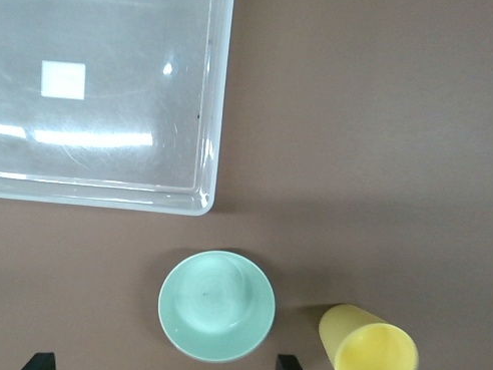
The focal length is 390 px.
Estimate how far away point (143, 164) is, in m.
0.420
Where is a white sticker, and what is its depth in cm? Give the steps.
Location: (62, 77)
Edge pixels: (41, 78), (85, 82)
Apparent span = √((85 - 41)² + (82 - 78)²) = 44 px
Physical span ≈ 4.7 cm
Depth = focal length · physical span / apparent span = 390 · 4.7 / 44 = 41.7 cm
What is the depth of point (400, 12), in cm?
38.9
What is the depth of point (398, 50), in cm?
39.5
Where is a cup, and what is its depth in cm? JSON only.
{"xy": [372, 355], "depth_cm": 41.3}
